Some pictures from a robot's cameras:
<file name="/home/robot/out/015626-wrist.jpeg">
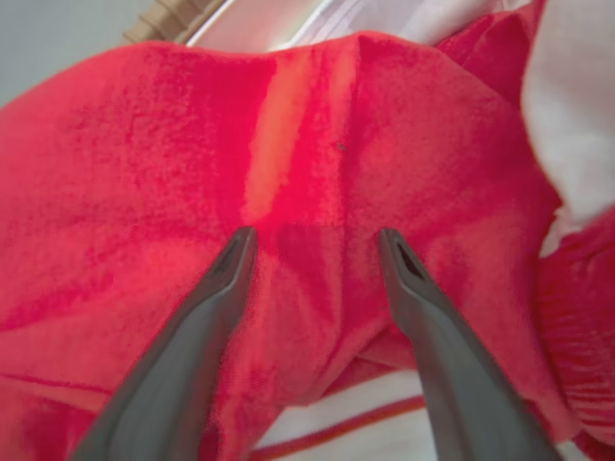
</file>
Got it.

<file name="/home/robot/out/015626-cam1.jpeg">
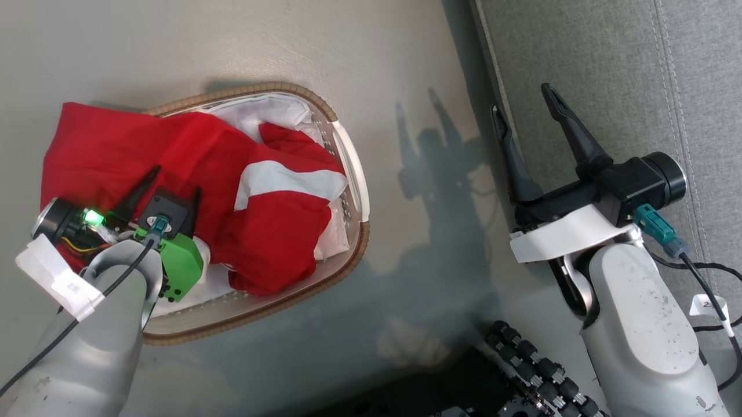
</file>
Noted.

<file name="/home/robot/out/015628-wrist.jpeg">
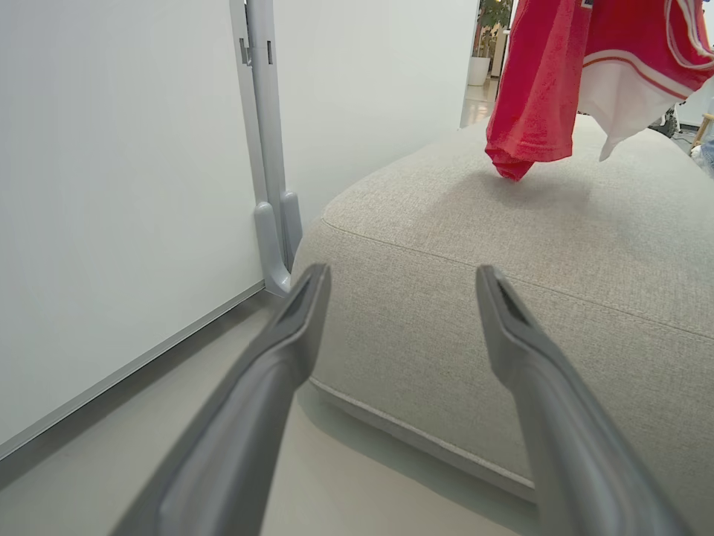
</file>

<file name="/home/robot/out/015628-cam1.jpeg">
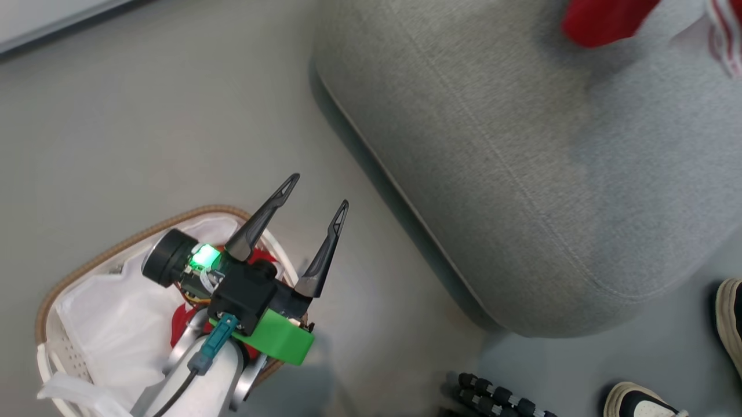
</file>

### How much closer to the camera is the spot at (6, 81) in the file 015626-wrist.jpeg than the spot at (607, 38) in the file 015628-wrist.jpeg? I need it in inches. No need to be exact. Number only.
2

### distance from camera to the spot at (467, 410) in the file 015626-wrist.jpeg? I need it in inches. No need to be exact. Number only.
2

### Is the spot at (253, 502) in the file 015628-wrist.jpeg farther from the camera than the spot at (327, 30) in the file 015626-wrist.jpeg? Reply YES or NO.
NO

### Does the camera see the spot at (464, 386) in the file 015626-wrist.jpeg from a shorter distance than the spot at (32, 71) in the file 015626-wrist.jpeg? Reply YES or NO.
YES

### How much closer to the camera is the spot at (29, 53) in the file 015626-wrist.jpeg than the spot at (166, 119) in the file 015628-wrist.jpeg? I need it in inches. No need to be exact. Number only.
9

